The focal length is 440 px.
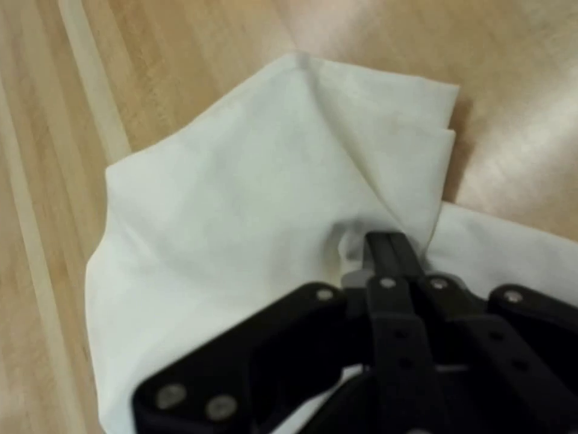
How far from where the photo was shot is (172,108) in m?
0.270

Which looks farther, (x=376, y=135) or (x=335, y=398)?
(x=376, y=135)

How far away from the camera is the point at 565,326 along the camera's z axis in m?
0.103

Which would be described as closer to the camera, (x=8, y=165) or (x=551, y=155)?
(x=551, y=155)

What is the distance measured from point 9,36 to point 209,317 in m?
0.365

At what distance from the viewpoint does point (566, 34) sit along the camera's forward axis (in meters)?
0.144

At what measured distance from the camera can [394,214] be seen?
0.167m

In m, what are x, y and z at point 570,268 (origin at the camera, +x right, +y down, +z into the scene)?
(0.091, 0.017, 0.139)

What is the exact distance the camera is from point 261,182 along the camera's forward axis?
0.619 ft

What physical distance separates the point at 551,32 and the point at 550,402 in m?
0.129

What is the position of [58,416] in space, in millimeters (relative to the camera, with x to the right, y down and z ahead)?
(-168, 146, 332)

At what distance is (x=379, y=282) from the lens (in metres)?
0.125

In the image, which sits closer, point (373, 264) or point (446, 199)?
point (373, 264)

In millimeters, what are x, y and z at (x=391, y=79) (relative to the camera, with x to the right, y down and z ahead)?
(40, -53, 168)

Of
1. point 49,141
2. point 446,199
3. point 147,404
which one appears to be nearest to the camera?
point 147,404

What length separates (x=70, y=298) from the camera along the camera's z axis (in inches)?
13.01

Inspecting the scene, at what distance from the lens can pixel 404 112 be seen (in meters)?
0.167

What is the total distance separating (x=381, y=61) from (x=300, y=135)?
0.048 metres

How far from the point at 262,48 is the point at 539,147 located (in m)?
0.142

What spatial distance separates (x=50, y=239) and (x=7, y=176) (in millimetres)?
98

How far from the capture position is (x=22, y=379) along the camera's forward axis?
0.370 m

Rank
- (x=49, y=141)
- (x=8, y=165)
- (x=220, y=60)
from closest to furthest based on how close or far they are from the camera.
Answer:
(x=220, y=60)
(x=49, y=141)
(x=8, y=165)

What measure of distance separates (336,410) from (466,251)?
0.319 feet
